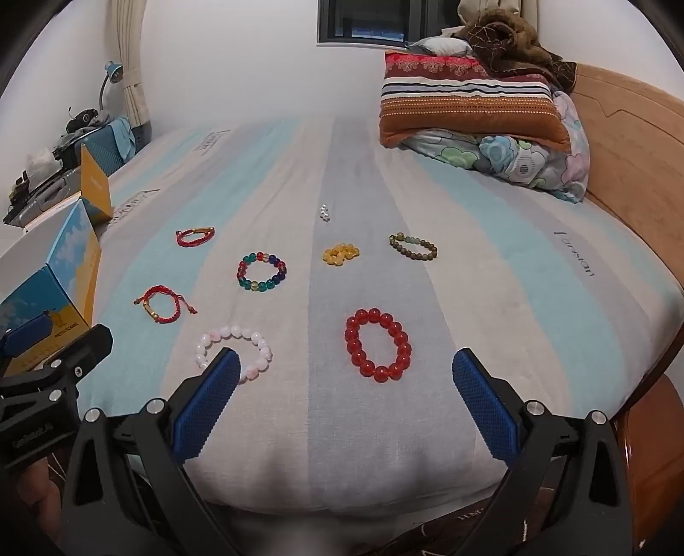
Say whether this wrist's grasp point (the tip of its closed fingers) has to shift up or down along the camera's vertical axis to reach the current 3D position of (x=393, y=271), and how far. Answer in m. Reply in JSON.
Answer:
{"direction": "up", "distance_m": 0.046}

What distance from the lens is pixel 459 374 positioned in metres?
0.102

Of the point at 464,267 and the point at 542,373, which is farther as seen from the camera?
the point at 464,267

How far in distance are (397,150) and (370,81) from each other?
1.732 ft

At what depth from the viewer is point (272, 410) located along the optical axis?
0.632 feet

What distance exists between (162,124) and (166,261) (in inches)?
51.32

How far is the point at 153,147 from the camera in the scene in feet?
2.908

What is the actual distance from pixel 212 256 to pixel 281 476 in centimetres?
29.2

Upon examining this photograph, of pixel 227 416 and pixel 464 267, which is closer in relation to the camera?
pixel 227 416

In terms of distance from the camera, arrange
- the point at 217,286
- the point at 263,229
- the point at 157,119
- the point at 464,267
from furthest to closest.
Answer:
the point at 157,119
the point at 263,229
the point at 464,267
the point at 217,286

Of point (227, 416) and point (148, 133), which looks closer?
point (227, 416)

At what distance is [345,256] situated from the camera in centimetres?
34.5

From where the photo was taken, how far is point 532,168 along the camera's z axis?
61.0 centimetres

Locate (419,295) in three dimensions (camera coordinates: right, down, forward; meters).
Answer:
(0.081, 0.020, 0.300)

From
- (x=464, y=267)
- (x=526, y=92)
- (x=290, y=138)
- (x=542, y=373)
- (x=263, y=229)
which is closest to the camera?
(x=542, y=373)

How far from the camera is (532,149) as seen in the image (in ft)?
1.905

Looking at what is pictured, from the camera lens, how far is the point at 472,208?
49.5 cm

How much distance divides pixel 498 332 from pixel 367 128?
39.82 inches

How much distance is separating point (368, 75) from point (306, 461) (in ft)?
4.514

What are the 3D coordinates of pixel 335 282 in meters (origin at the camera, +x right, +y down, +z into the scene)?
(-0.016, 0.004, 0.310)

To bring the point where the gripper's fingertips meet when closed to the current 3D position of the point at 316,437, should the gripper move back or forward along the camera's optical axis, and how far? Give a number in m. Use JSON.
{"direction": "forward", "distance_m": 0.050}

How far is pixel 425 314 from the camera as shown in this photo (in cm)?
27.8

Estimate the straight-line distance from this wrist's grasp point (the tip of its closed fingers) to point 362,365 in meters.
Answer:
0.108

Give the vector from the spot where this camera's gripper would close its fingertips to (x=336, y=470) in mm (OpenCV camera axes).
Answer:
(-11, 108, 31)

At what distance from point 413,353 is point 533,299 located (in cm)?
20.2

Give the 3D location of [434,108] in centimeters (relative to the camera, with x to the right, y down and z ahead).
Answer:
(27.1, -54.2, 68.1)

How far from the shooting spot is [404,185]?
56.8 centimetres
